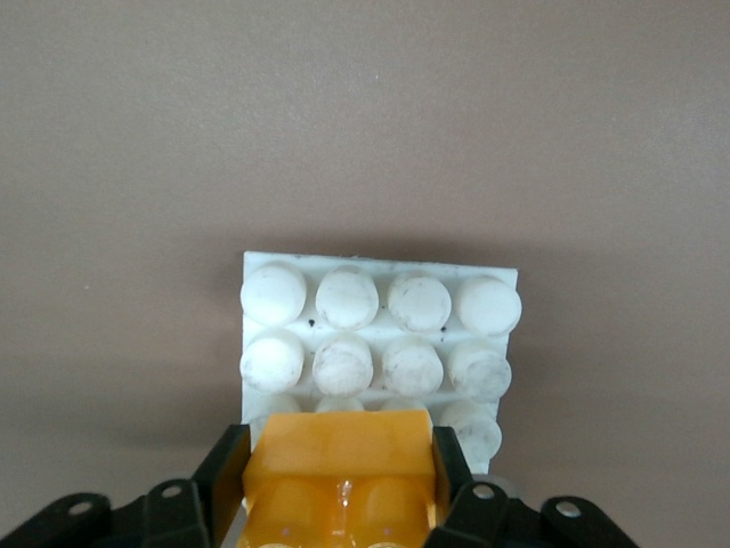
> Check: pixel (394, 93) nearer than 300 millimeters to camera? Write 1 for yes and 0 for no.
1
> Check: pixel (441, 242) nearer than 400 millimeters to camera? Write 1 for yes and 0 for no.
1
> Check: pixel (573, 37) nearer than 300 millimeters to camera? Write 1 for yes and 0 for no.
1
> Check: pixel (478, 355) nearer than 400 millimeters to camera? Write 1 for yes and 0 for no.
1
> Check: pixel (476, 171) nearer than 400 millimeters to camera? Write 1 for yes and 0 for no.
1
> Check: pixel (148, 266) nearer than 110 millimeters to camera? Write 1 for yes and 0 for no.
0
